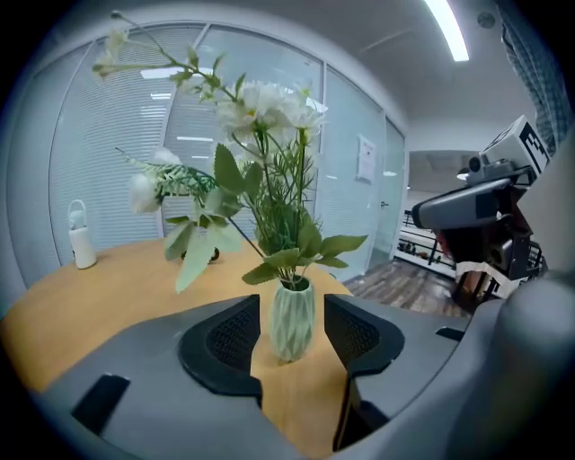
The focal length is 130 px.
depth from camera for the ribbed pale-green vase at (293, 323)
11.8 cm from the camera.
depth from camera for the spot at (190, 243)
9.7 cm from the camera.
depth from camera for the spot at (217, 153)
9.0 cm from the camera.
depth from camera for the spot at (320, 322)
21.3 cm from the camera.
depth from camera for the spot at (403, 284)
145.9 cm from the camera.
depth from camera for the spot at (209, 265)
36.8 cm from the camera.
